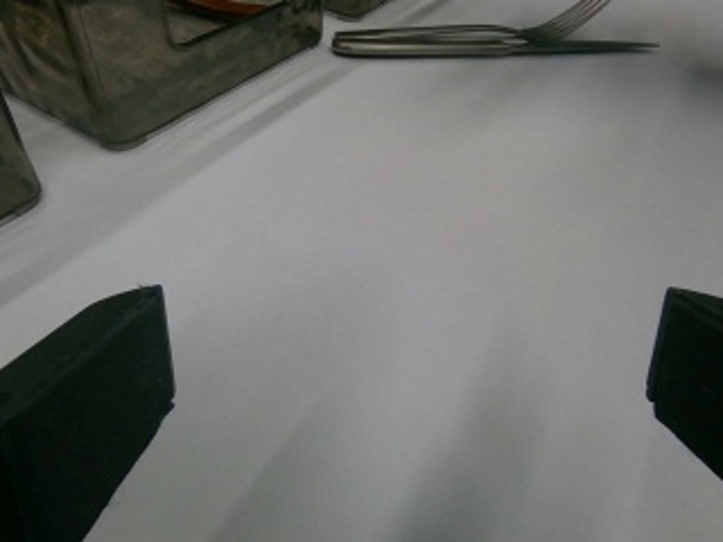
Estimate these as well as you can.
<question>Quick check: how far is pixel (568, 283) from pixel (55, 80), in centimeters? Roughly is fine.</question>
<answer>They're about 21 cm apart.</answer>
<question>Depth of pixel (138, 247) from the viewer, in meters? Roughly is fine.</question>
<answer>Maybe 0.17 m.</answer>
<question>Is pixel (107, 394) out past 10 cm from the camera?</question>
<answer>No.</answer>
